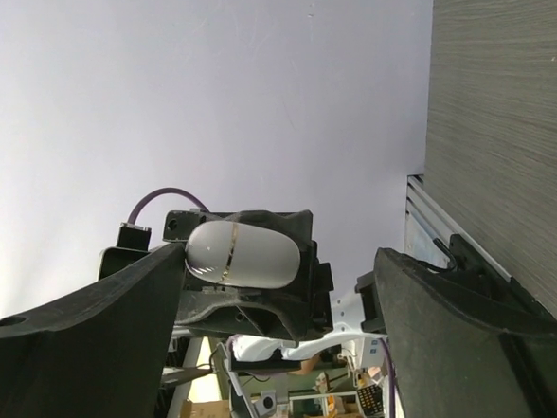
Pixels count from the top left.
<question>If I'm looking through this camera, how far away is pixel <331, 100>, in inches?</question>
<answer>25.3</answer>
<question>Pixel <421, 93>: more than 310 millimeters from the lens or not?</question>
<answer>yes</answer>
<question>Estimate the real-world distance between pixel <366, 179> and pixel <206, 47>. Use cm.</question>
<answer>36.4</answer>
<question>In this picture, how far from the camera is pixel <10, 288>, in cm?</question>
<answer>78.6</answer>
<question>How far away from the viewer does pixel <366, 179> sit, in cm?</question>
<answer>70.0</answer>
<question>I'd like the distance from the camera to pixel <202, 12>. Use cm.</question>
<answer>58.8</answer>
